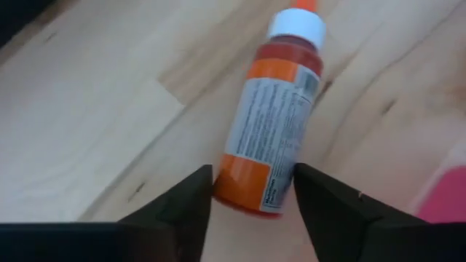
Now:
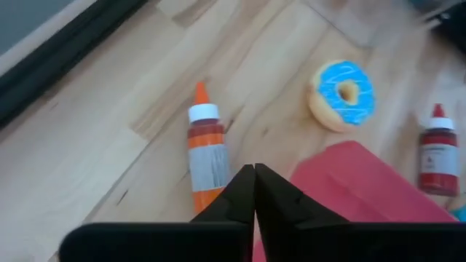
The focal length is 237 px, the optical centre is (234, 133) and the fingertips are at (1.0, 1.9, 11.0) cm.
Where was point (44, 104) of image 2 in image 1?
[36, 33]
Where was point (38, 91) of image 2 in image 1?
[32, 12]
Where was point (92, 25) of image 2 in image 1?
out of view
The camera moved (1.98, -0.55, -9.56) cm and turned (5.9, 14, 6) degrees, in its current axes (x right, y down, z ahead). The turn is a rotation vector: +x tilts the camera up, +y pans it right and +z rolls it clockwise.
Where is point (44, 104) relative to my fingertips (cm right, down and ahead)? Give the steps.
Match in image 1: (36, 33)
Lens distortion: small
Without the rotation = (36, 33) rotated by (-5.9, -14, -6) degrees = (-90, 65)
Shift in x = -90 - 44 = -134 px
Pixels from centre = -90 - 234 = -324 px
Depth = (focal length * move right - pixels from centre * move ahead) / shift = (237 * 1.98 - (-324) * (-9.56)) / (-134) = (469.26 - 3097.44) / (-134) = -2628.18 / (-134) = 19.6 cm
Right of the camera ≈ -16.0 cm
Down from the camera ≈ -2.4 cm
Offset = (right, down, depth) - fingertips = (-16.0, -2.4, 19.6) - (1.0, 1.9, 11.0) = (-17.0, -4.3, 8.6) cm
Would closing now pinch that exact spot? no
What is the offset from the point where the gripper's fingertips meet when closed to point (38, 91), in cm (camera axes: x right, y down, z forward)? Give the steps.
Match in image 1: (32, 12)
Lens distortion: small
Without the rotation = (32, 12) rotated by (-5.9, -14, -6) degrees = (-97, 40)
Shift in x = -97 - 38 = -135 px
Pixels from centre = -97 - 234 = -331 px
Depth = (focal length * move right - pixels from centre * move ahead) / shift = (237 * 1.98 - (-331) * (-9.56)) / (-135) = (469.26 - 3164.36) / (-135) = -2695.1 / (-135) = 20.0 cm
Right of the camera ≈ -16.8 cm
Down from the camera ≈ -3.6 cm
Offset = (right, down, depth) - fingertips = (-16.8, -3.6, 20.0) - (1.0, 1.9, 11.0) = (-17.8, -5.5, 9.0) cm
Would closing now pinch that exact spot? no
